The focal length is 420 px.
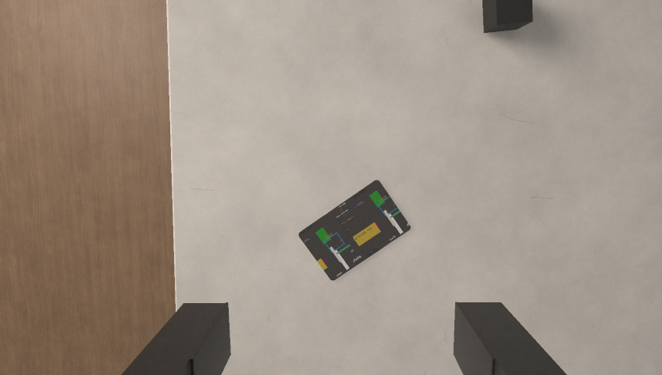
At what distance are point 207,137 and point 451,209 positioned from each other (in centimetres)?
22.1

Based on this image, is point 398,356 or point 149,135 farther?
point 149,135

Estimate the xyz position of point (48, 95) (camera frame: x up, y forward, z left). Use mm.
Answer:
(255, 1154, 786)

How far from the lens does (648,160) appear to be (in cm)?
36.0

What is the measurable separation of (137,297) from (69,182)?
0.387m

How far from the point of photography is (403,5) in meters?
0.340

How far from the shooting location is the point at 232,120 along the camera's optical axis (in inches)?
13.88

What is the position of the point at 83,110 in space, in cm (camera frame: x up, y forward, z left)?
(21.5, 116.1, 69.1)

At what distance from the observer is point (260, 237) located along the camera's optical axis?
36.8 cm

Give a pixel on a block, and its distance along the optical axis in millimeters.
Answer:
(506,15), 316 millimeters

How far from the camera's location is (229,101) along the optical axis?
35.0 centimetres

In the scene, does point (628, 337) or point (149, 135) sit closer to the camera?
point (628, 337)

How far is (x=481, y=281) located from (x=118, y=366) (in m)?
1.282

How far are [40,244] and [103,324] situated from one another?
297 millimetres

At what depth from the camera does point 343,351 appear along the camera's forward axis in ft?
1.259

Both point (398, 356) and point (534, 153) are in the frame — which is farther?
point (398, 356)

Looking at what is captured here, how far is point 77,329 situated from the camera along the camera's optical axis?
125.5cm

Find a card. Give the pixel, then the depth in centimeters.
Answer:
(354,230), 36.6 centimeters

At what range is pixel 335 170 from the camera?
35.9 centimetres
